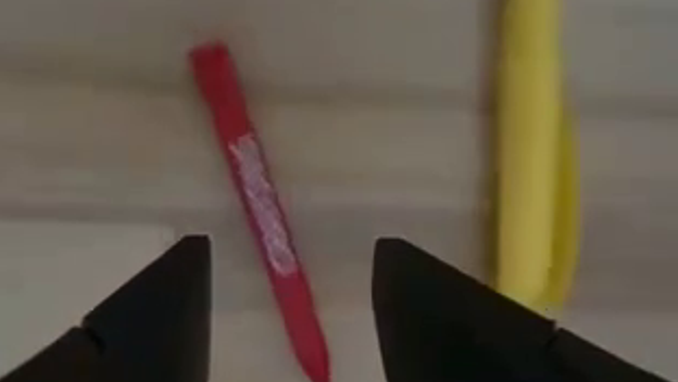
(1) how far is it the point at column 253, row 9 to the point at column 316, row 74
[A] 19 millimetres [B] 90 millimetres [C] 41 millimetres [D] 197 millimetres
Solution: A
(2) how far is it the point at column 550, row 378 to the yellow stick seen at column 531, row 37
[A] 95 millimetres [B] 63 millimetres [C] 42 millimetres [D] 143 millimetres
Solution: A
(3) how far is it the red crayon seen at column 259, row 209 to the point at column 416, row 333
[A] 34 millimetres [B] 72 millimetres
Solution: B
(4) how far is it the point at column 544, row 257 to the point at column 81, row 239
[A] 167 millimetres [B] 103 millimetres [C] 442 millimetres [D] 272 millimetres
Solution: B
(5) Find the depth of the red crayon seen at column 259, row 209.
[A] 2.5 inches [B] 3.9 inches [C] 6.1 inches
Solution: C
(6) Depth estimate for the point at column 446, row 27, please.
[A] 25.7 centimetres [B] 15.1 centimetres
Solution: B
